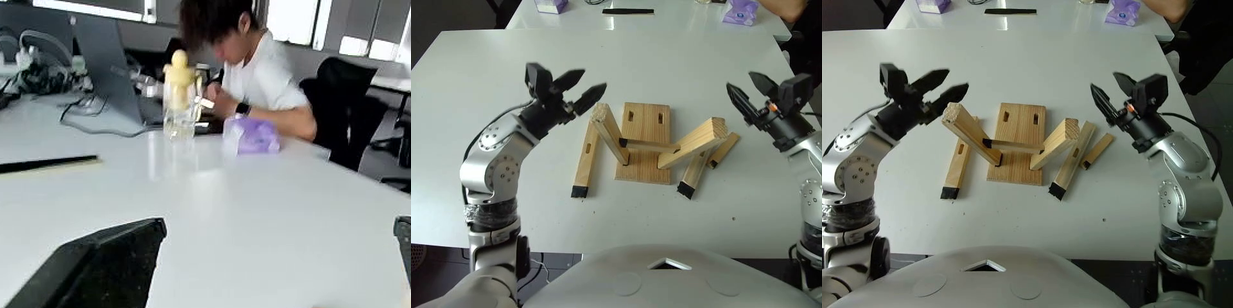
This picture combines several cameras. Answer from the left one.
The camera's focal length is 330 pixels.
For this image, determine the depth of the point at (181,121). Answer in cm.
89.6 cm.
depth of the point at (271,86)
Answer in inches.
41.4 in.
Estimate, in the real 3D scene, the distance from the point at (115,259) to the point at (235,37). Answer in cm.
108.9 cm.
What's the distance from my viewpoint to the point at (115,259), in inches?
3.0 in.
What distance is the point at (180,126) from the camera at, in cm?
90.6 cm.
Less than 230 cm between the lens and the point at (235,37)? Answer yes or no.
Yes.
